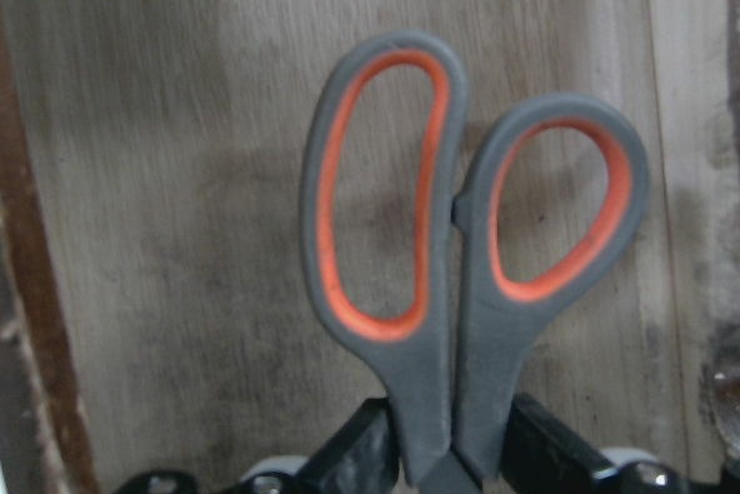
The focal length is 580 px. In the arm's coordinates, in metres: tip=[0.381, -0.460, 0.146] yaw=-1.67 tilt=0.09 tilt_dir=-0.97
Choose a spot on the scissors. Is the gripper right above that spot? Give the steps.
Scissors: pixel (451, 440)
Spot straight below the gripper: (445, 421)
Offset right in the picture ≈ -0.003 m
Offset up in the picture ≈ 0.007 m (as if seen from straight overhead; perspective puts the point's pixel below the landing spot)
Picture right, in the arm's axes = (cos(yaw), sin(yaw)) = (cos(-1.67), sin(-1.67)) = (-0.099, -0.995)
Picture up, in the arm's axes = (-sin(yaw), cos(yaw)) = (0.995, -0.099)
Move = offset right × picture right + offset up × picture up = -0.003 × (-0.099, -0.995) + 0.007 × (0.995, -0.099) = (0.007, 0.002) m
Goal = tip + move = (0.381, -0.460) + (0.007, 0.002) = (0.388, -0.458) m
Length of the move = √(0.007² + 0.002²) = 0.007 m
Lined up (within 0.02 m)? 0.007 < 0.02, so yes
